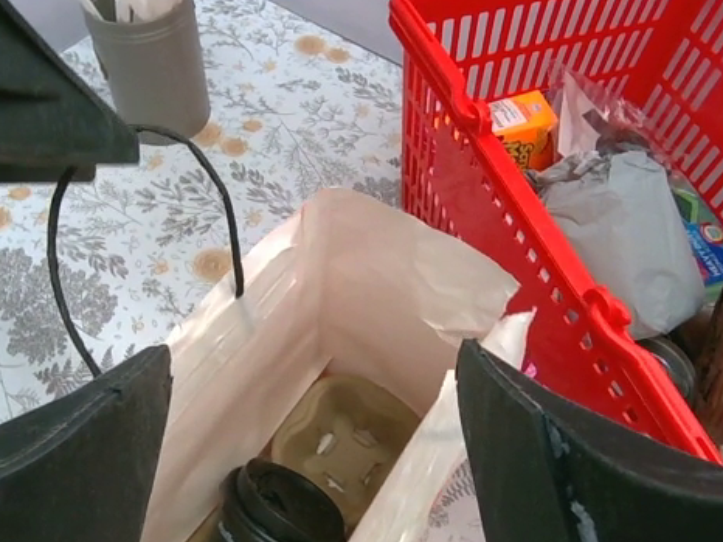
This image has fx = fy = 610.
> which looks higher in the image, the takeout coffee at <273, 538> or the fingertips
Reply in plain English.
The fingertips are higher in the image.
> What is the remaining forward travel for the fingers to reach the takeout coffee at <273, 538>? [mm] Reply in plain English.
The along-axis distance from the fingertips to the takeout coffee at <273, 538> works out to 34 millimeters.
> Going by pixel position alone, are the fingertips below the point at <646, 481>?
No.
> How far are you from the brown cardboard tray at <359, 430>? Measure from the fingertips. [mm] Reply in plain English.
The brown cardboard tray at <359, 430> sits 374 millimeters from the gripper's fingertips.
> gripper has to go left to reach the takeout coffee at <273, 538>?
Yes.
